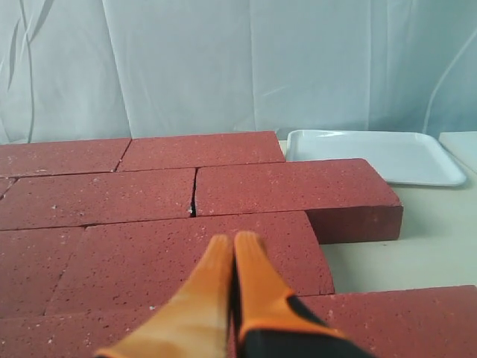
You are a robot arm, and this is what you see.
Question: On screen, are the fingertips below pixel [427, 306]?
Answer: no

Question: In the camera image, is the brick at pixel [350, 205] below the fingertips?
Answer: no

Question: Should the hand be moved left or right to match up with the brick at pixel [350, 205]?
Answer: right

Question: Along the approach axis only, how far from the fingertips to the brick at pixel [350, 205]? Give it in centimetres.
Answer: 27.1

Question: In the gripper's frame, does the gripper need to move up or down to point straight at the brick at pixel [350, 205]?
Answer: down

